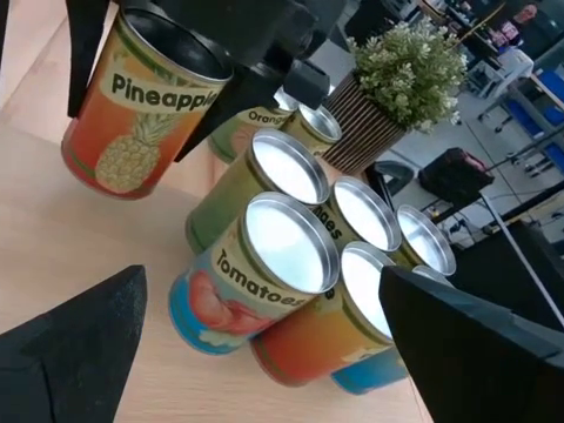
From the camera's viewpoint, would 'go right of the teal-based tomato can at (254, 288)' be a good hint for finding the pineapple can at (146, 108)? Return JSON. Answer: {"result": "no"}
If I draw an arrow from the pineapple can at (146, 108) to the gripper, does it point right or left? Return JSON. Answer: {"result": "right"}
